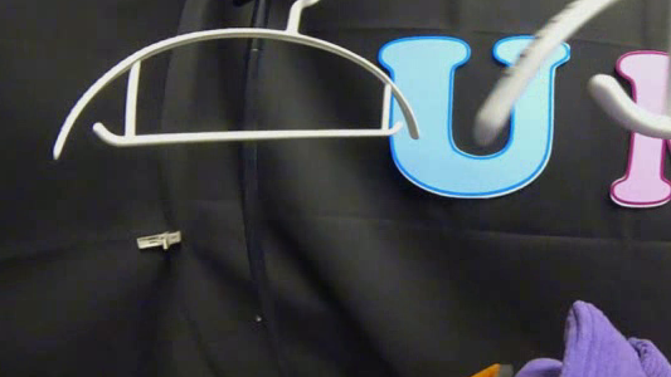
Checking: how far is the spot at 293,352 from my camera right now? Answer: It's about 75.5 cm away.
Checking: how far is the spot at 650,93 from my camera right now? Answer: It's about 47.2 cm away.
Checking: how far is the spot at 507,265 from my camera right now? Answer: It's about 55.9 cm away.
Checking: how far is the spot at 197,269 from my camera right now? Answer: It's about 87.6 cm away.
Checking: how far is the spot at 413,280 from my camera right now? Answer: It's about 62.3 cm away.
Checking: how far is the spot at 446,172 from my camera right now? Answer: It's about 58.9 cm away.
